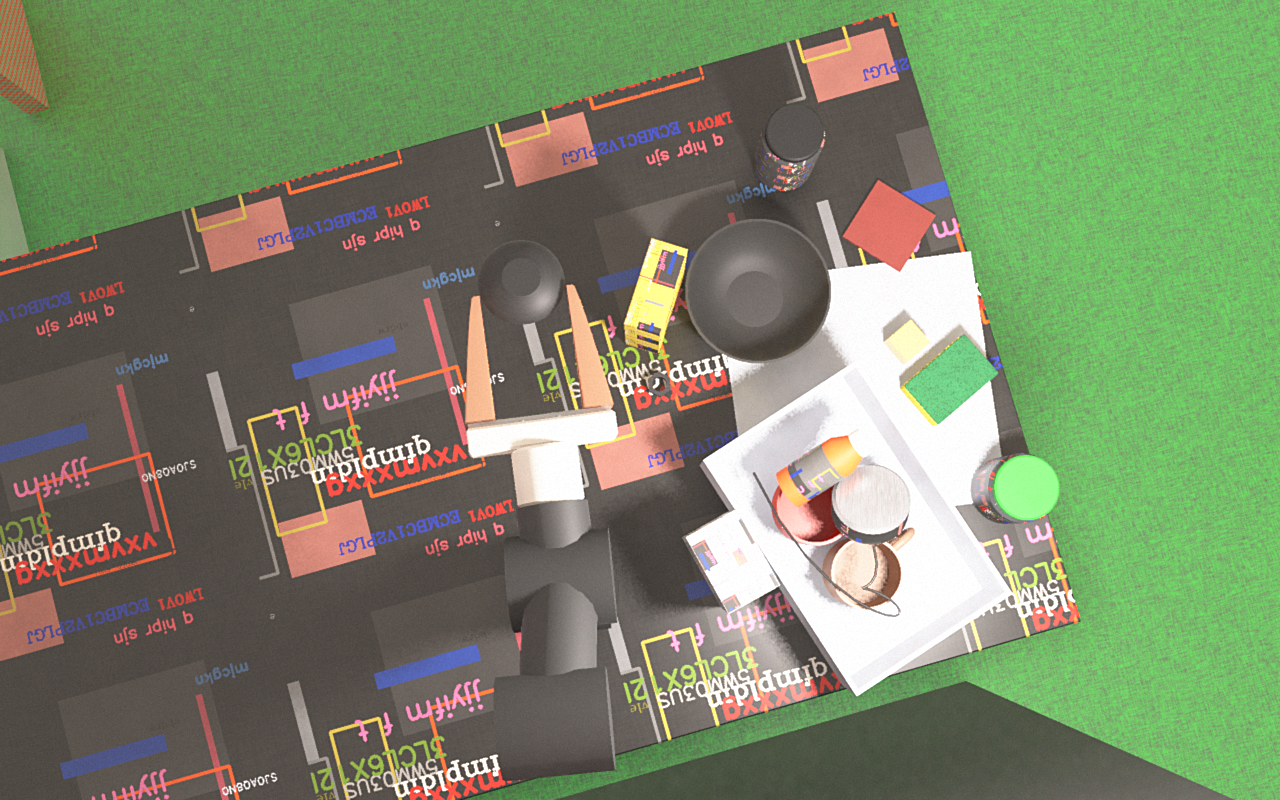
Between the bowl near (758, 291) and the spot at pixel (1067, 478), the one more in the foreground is the bowl near (758, 291).
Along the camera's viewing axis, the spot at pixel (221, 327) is 1.83m out.
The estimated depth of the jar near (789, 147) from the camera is 1.70m.
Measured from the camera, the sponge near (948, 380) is 1.78m away.
